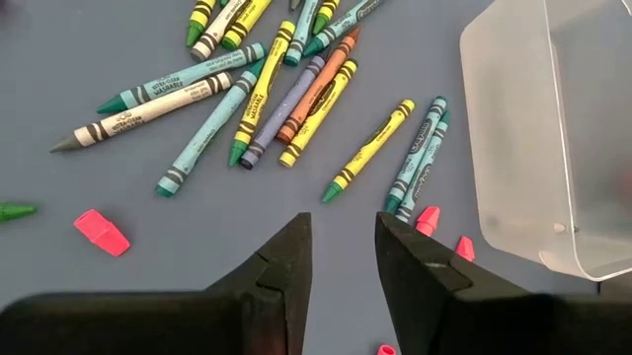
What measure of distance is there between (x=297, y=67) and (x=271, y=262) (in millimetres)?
150

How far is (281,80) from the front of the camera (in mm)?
190

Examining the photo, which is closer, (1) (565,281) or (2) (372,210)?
(2) (372,210)

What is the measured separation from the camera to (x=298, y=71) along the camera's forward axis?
19.4 centimetres

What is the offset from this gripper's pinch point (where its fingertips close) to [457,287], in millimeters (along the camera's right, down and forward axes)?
(16, 3, -49)

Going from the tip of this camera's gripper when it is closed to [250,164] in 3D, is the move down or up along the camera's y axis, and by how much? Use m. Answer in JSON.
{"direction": "up", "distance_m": 0.024}

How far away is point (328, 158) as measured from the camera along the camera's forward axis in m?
0.20

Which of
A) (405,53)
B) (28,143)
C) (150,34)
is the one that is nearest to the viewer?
(28,143)

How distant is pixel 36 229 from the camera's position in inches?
5.77

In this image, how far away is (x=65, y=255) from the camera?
150mm

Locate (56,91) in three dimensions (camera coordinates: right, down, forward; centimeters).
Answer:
(-12.4, -4.0, 15.3)

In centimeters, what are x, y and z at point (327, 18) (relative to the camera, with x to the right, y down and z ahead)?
(0.7, -9.6, 19.6)

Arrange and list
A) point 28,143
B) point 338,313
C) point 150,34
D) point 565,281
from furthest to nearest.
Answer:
point 565,281 → point 338,313 → point 150,34 → point 28,143

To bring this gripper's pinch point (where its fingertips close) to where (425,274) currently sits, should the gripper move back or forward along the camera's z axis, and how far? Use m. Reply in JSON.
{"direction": "back", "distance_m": 0.040}

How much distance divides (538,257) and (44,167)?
26.8 cm

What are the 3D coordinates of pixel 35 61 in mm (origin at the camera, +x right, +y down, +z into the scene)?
(-133, -54, 151)

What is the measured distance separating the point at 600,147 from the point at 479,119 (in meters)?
0.12

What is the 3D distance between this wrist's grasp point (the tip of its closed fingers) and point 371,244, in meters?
0.10

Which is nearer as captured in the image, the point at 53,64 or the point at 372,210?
the point at 53,64

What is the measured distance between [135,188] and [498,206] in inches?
8.67

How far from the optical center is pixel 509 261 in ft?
0.79

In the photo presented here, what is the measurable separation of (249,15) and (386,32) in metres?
0.09

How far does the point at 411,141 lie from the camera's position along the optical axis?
21.8cm

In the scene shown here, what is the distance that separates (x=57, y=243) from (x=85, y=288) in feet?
0.08

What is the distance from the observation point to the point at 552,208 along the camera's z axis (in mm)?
178

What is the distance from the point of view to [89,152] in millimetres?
156

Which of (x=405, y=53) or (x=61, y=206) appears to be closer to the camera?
(x=61, y=206)
